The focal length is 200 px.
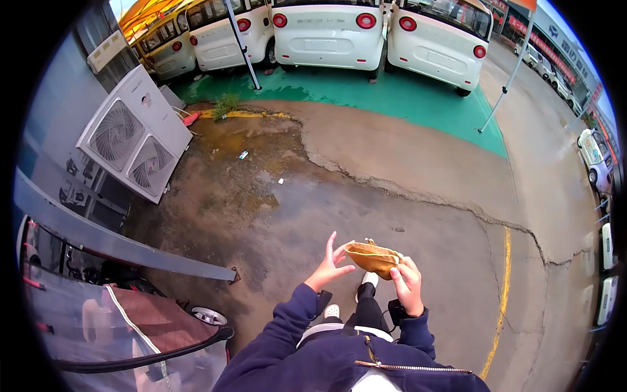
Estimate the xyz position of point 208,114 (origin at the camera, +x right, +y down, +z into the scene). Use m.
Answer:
(-1.406, -1.215, 2.044)

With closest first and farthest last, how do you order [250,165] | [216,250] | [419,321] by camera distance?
1. [419,321]
2. [216,250]
3. [250,165]

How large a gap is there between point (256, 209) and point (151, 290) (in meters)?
1.178

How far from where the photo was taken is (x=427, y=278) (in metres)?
1.274

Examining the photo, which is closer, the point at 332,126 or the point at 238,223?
the point at 238,223

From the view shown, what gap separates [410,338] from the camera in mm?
347

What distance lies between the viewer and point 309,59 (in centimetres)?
168.8

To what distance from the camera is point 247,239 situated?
150.9cm

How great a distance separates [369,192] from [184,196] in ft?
5.836

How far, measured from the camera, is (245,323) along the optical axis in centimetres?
122.9

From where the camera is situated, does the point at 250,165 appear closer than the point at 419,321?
No

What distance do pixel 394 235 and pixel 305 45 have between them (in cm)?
200.5

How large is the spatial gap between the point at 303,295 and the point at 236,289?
46.22 inches

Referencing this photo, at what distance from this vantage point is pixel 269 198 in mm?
1617

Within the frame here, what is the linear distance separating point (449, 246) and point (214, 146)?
95.02 inches

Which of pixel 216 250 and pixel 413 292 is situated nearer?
pixel 413 292

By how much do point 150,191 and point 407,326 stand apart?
2335 mm

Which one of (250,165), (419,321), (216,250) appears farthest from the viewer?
(250,165)

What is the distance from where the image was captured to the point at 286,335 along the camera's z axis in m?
0.380

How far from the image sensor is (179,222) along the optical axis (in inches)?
62.85

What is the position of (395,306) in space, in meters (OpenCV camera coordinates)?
(0.178, 0.227, 0.412)

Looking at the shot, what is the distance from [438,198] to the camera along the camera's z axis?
1.504 metres

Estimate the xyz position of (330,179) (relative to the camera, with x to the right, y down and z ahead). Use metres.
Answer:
(0.089, -0.248, 1.635)
